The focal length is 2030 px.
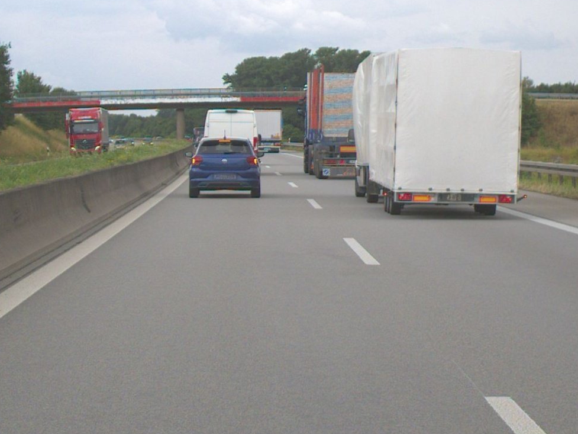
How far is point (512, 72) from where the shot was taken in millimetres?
34752

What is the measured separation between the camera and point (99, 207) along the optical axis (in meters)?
32.2

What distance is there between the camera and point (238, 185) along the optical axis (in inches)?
1831

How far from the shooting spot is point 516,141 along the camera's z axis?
1369 inches

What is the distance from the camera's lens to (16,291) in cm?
1918

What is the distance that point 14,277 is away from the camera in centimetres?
2025

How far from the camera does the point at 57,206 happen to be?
26.4 metres

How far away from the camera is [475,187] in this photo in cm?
3487

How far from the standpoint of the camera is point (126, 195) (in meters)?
38.8
